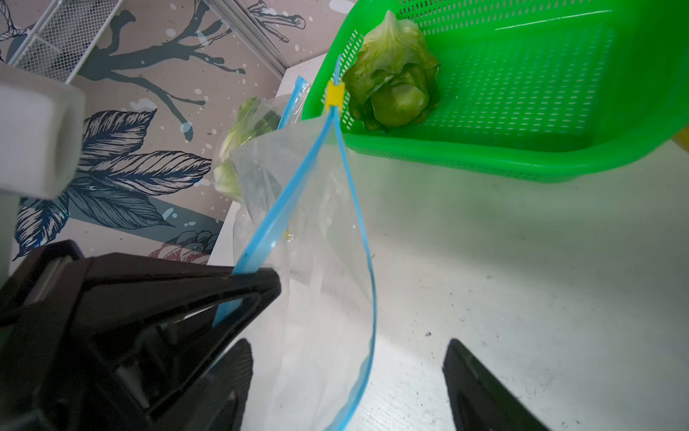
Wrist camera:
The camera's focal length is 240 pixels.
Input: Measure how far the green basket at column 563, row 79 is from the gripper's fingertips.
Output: The gap is 351 mm.
